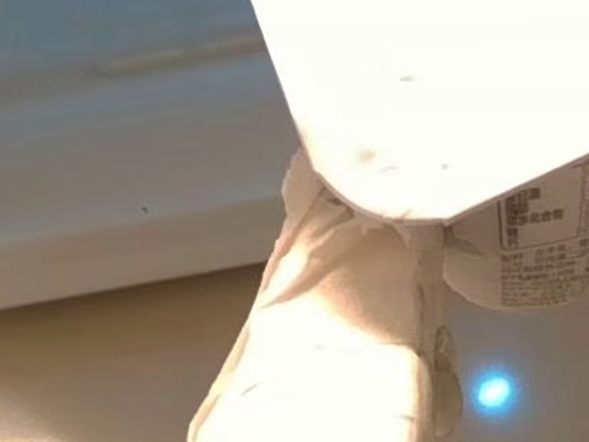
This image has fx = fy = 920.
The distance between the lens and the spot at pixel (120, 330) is 335 millimetres.
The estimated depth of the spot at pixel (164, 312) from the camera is 334 millimetres.
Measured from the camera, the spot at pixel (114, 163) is 305 millimetres away.
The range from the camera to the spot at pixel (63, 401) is 328 millimetres.
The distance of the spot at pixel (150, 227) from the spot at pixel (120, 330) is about 53 millimetres.
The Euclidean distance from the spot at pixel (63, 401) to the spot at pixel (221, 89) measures 114 millimetres.
